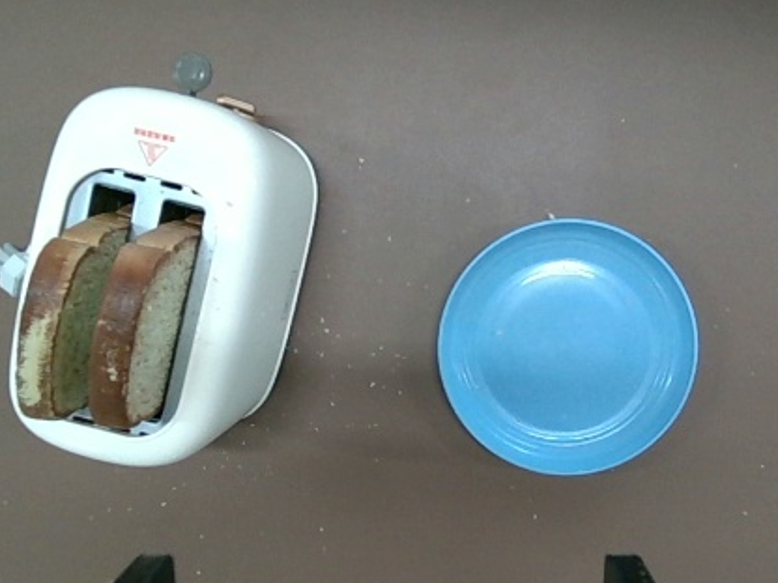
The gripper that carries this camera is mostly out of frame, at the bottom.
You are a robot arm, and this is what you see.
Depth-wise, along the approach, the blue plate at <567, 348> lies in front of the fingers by 408 millimeters.
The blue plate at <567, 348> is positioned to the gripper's right.
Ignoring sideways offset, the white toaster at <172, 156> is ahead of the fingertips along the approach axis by 258 millimeters.
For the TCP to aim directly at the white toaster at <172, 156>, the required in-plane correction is 141 millimeters to the left and 120 millimeters up.
